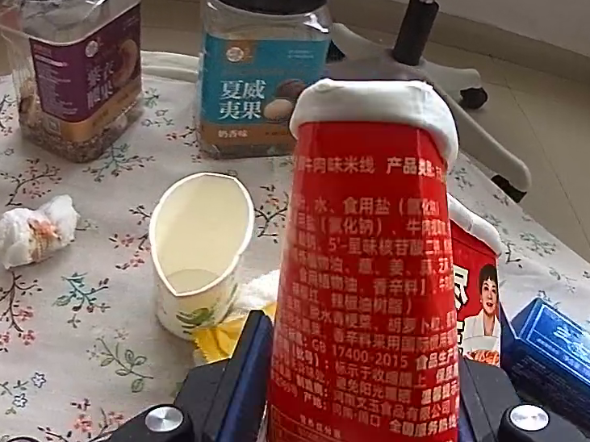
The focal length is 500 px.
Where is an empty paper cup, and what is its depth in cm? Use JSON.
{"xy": [198, 259], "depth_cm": 24.6}
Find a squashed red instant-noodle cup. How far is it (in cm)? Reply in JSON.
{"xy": [366, 315], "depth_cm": 8.3}
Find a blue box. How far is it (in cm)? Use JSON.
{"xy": [575, 372], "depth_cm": 27.0}
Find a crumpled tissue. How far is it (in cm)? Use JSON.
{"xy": [35, 231], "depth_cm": 28.0}
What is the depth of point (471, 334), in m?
0.139
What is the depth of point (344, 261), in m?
0.086
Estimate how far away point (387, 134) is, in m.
0.088
